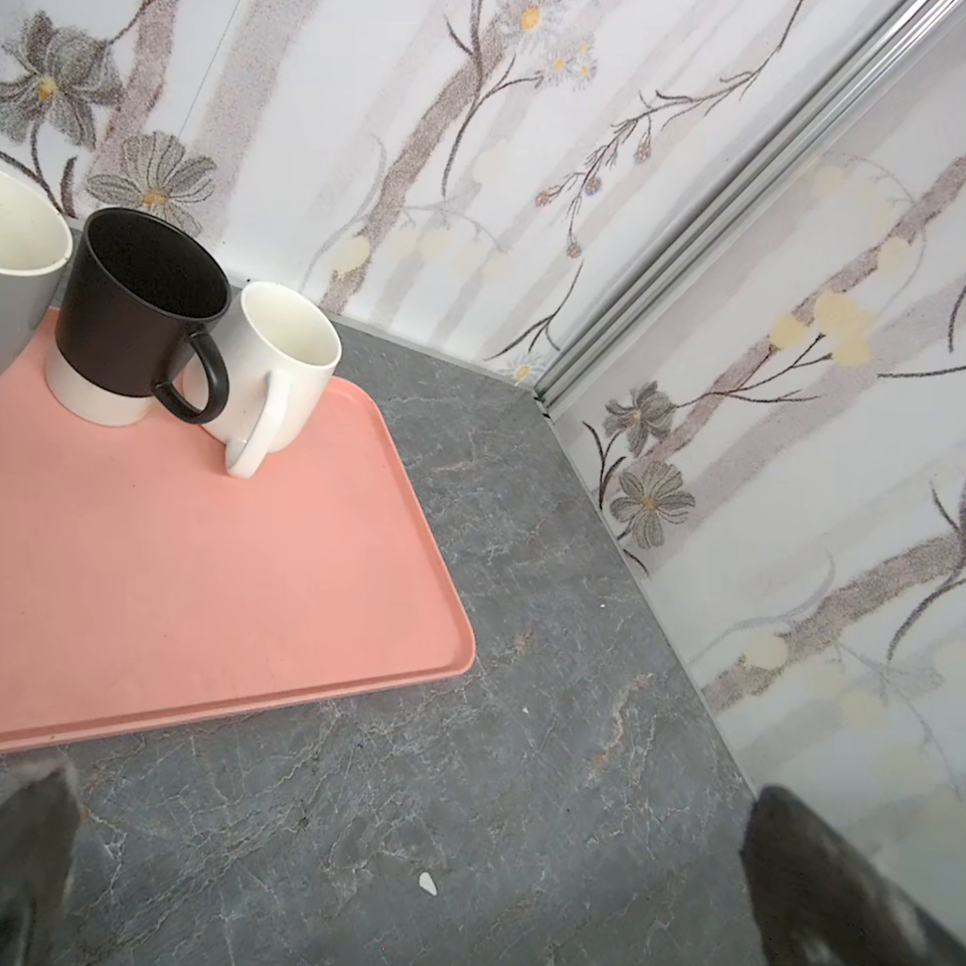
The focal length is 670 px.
Prompt: Is the white mug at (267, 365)'s pixel x-coordinate less than half the image width?
A) no
B) yes
Response: B

Prompt: If the white mug were moved to the opposite side of the gripper, would it then be to the left of the gripper from the camera's view?
A) no
B) yes
Response: A

